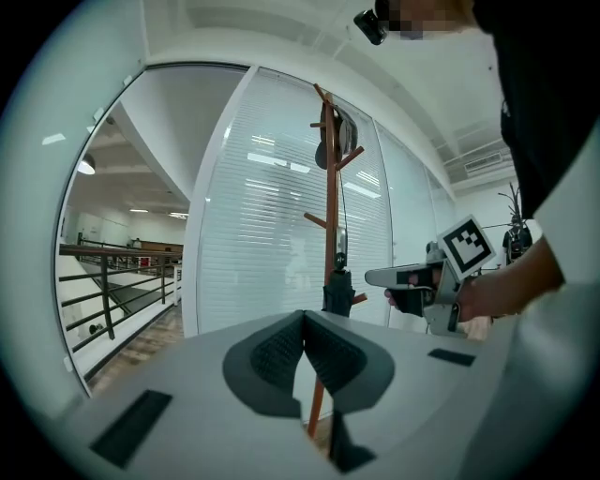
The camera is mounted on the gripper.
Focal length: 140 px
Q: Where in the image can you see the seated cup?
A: No seated cup in this image
Q: Locate the umbrella with one point.
A: (337,290)
